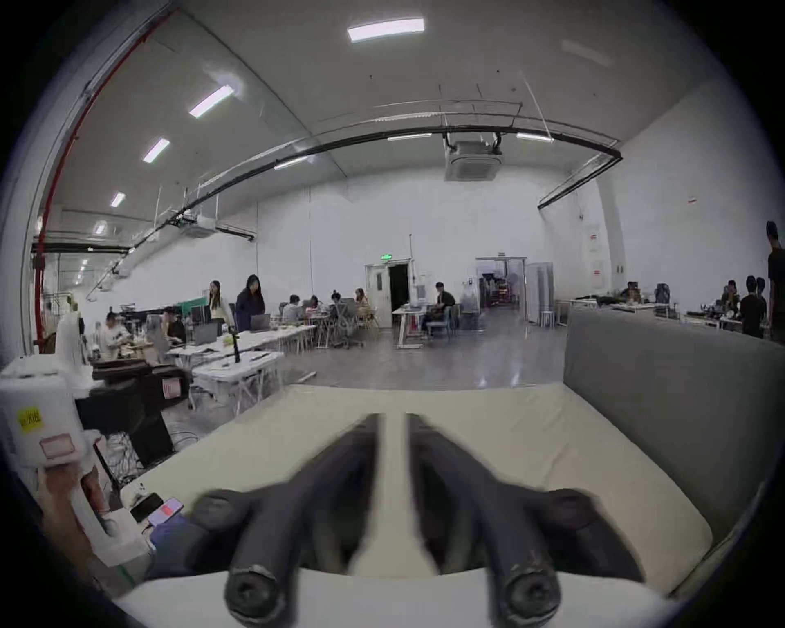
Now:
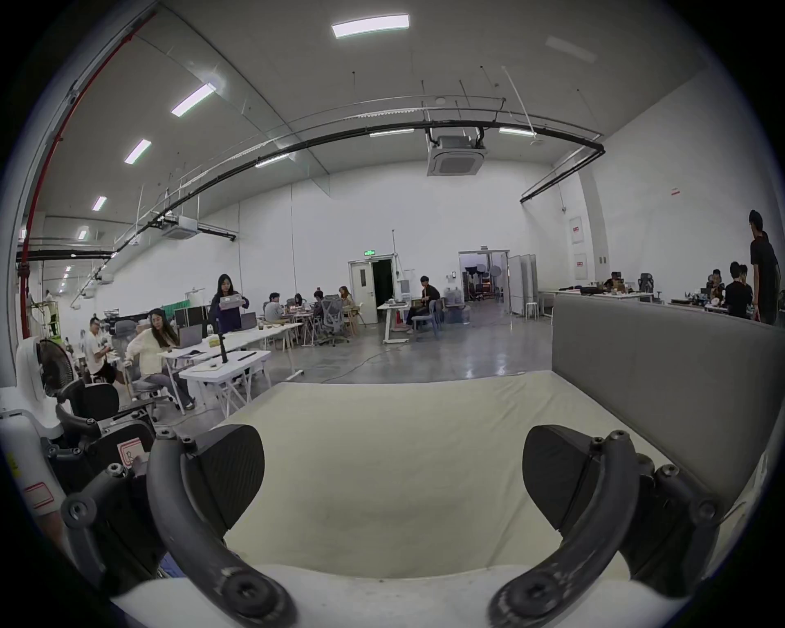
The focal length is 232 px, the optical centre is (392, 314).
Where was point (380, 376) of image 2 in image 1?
[391, 382]
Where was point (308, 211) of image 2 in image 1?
[326, 214]
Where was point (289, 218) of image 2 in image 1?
[307, 221]
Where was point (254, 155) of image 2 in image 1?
[272, 157]
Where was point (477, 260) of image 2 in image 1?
[494, 267]
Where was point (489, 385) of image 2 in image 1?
[500, 396]
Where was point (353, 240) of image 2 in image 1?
[370, 243]
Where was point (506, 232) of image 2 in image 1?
[523, 239]
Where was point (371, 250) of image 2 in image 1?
[387, 254]
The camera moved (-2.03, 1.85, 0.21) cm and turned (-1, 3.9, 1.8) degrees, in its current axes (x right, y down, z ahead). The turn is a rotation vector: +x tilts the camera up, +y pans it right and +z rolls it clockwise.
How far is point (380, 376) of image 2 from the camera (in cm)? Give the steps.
In image 1: (391, 382)
Lens distortion: small
With the camera's turn undone = (391, 382) rotated by (1, -3.9, -1.8) degrees = (377, 378)
Shift in x = 377 - 380 = -3 px, too small to triangulate
Depth ≈ 296.5 cm
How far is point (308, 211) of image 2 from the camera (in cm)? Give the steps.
In image 1: (326, 214)
Lens distortion: too large to triangulate
Depth ≈ 711.0 cm
